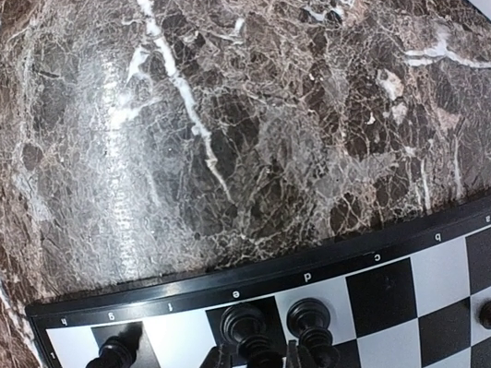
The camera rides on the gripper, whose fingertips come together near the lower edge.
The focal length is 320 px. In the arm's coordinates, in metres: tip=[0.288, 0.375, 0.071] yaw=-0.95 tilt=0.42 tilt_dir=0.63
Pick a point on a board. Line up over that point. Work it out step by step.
Board: pixel (202, 290)
Where the gripper would land: (258, 359)
Offset right in the image ≈ -0.024 m
Offset up in the image ≈ 0.011 m
Image right, in the arm's axes = (cos(yaw), sin(yaw)) = (cos(-0.95), sin(-0.95)) = (0.582, -0.813)
Image up, in the arm's axes = (-sin(yaw), cos(yaw)) = (0.813, 0.582)
Move = offset right · image right + offset up · image up = -0.024 · (0.582, -0.813) + 0.011 · (0.813, 0.582) = (-0.005, 0.026) m
Goal = tip + move = (0.288, 0.375) + (-0.005, 0.026) = (0.283, 0.401) m
Distance to move = √((-0.005)² + 0.026²) = 0.026 m
Lined up before moving (within 0.02 m)? 0.026 ≥ 0.02, so no
